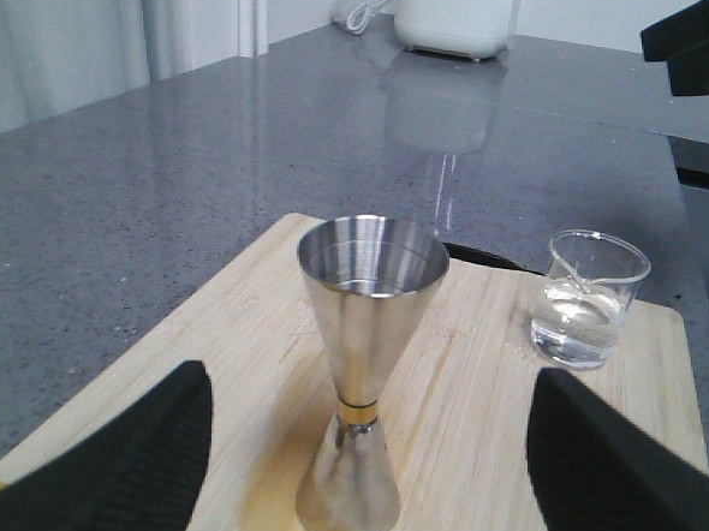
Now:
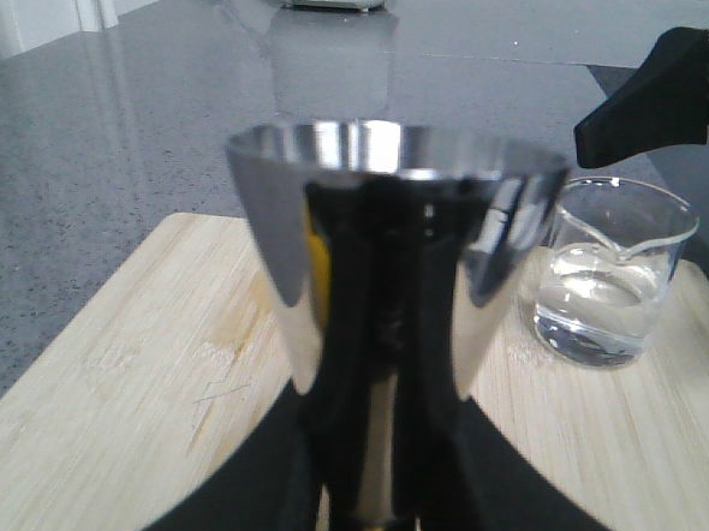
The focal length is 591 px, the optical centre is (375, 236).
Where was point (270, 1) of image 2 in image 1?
[396, 43]
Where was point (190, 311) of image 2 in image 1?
[293, 280]
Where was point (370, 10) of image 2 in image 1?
[482, 60]
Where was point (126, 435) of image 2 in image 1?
[245, 344]
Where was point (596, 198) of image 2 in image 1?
[583, 246]
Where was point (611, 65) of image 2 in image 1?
[692, 137]
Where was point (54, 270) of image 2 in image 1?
[206, 240]
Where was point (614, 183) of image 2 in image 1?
[596, 236]
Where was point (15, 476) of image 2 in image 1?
[180, 353]
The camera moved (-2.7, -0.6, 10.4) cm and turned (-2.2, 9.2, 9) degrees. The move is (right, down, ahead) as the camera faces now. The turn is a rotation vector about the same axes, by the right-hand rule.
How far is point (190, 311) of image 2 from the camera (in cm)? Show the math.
Same point in image 1: (293, 280)
Lens distortion: small
Without the rotation = (293, 280) rotated by (2.2, -9.2, -9) degrees = (200, 279)
Shift in y = 279 - 311 = -32 px
Pixels from centre = 279 - 236 = 43 px
Depth = (focal length * move down - pixels from centre * move ahead) / shift = (591 * (-0.6) - 43 * 10.4) / (-32) = (-354.6 - 447.2) / (-32) = -801.8 / (-32) = 25.1 cm
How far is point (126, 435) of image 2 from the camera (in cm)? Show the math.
Same point in image 1: (245, 344)
Lens distortion: small
Without the rotation = (245, 344) rotated by (2.2, -9.2, -9) degrees = (161, 353)
Shift in y = 353 - 435 = -82 px
Pixels from centre = 353 - 236 = 117 px
Depth = (focal length * move down - pixels from centre * move ahead) / shift = (591 * (-0.6) - 117 * 10.4) / (-82) = (-354.6 - 1216.8) / (-82) = -1571.4 / (-82) = 19.2 cm
